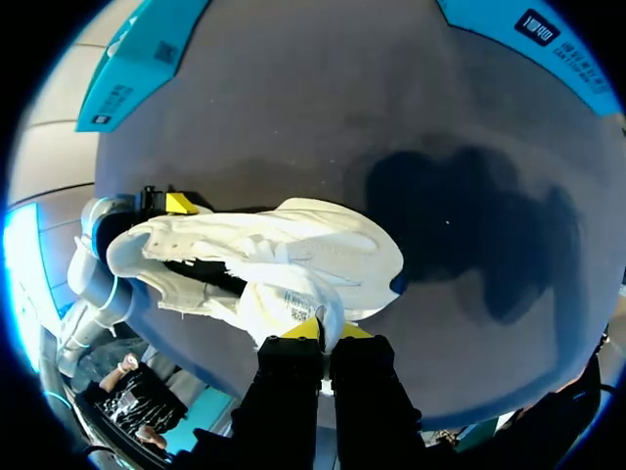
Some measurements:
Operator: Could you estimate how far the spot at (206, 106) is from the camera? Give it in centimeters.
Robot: Roughly 18.8 centimeters from the viewpoint.
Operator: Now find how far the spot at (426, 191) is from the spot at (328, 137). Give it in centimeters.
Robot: 10.0 centimeters
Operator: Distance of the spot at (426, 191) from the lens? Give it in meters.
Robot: Estimated at 0.162 meters.
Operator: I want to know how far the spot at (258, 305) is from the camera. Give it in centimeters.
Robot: Depth: 13.5 centimeters.
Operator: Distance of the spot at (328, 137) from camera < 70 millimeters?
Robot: No.
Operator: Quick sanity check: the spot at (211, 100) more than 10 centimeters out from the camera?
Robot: Yes.
